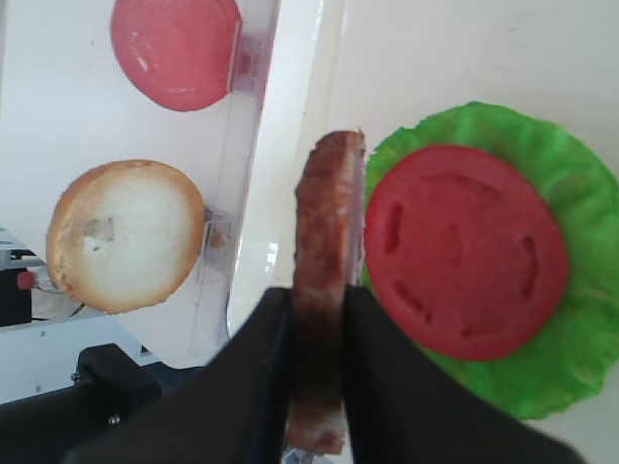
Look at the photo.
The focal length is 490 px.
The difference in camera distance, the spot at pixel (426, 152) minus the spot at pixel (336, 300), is 8.9 cm.
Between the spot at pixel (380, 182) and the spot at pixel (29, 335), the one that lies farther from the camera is the spot at pixel (29, 335).
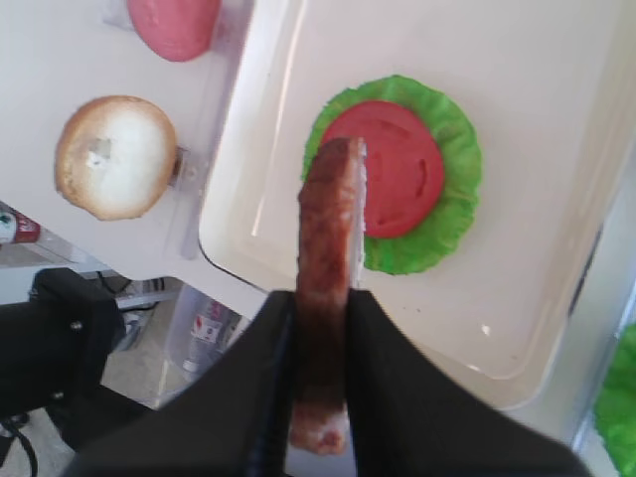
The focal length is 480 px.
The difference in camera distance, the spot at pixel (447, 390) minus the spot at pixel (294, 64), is -28.4 cm.
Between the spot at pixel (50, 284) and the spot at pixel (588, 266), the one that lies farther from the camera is the spot at pixel (50, 284).
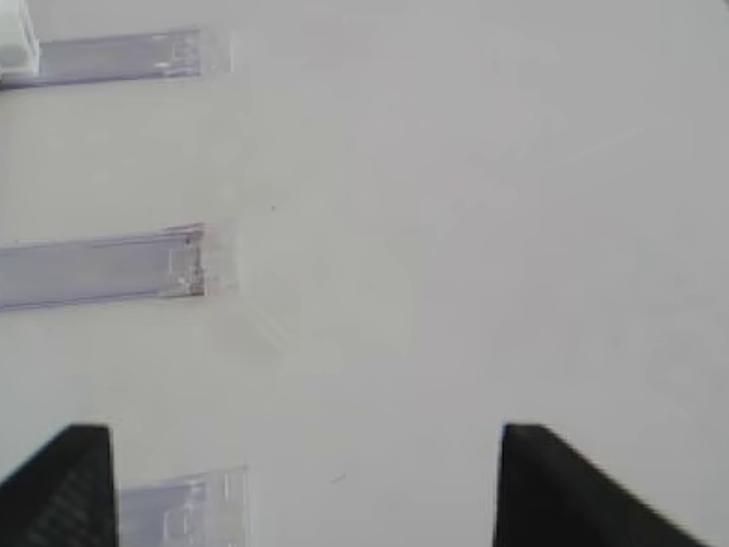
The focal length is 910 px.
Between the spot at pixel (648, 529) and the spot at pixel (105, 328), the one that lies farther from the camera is the spot at pixel (105, 328).
